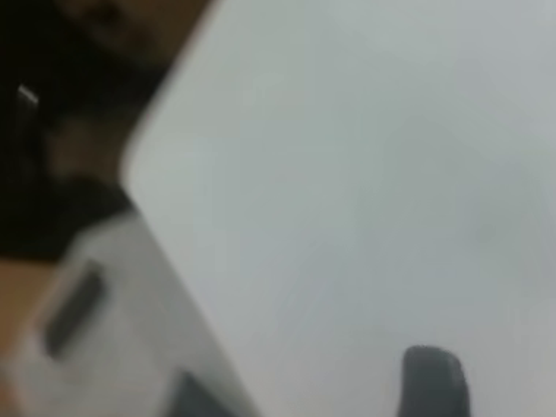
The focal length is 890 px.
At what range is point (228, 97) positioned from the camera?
53.9 centimetres

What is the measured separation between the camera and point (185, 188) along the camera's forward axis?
1.802 ft

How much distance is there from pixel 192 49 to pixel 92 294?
23.35 inches

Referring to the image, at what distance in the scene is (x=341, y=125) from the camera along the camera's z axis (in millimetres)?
459

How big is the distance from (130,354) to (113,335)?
0.044 meters

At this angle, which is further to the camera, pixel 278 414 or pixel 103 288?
pixel 103 288

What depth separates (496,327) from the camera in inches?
14.25

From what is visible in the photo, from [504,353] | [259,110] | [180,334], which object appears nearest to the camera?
[504,353]

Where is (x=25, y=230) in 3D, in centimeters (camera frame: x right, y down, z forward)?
(-44.3, 3.8, 160.7)

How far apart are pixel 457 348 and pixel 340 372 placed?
67 millimetres

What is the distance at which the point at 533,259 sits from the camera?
0.357 m

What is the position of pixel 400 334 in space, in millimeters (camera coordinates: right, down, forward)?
(55, 56, 398)

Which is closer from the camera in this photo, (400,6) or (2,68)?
(400,6)

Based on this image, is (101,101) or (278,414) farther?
(101,101)

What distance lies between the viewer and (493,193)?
37.8cm

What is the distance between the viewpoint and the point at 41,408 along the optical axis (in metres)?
1.128

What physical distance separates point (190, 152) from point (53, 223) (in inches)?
44.62

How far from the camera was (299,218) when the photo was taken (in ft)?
1.527

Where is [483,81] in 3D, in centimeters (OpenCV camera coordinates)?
(9.3, -5.8, 39.6)

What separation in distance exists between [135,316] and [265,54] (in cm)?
57.6

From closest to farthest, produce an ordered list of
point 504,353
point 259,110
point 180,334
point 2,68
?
point 504,353 → point 259,110 → point 180,334 → point 2,68

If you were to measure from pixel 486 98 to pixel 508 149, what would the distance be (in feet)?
0.095

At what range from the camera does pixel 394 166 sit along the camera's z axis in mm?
425
